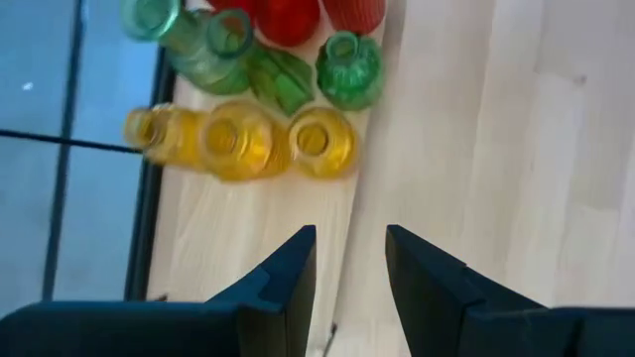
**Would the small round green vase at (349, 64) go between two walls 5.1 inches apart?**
Yes.

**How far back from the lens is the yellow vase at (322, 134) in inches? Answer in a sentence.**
The yellow vase at (322, 134) sits about 9.8 inches away.

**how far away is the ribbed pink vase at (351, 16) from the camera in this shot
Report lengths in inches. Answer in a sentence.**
The depth is 11.6 inches.

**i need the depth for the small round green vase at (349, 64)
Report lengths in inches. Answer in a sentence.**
The small round green vase at (349, 64) sits about 10.4 inches away.

